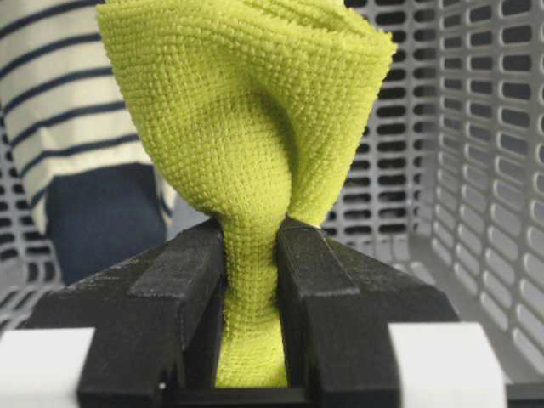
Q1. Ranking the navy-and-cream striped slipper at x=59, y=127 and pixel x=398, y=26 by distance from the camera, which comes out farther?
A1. pixel x=398, y=26

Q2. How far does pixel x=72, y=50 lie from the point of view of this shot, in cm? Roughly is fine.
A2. about 31 cm

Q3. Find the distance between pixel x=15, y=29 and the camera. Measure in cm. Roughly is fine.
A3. about 31 cm

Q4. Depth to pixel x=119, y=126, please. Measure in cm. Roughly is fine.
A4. about 32 cm

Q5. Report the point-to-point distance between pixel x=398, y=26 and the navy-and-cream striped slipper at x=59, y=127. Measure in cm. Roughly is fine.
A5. about 27 cm

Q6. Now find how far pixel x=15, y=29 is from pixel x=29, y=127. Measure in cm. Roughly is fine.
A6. about 6 cm

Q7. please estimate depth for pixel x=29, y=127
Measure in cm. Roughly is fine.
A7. about 33 cm

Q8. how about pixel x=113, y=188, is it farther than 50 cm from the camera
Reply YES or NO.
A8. NO

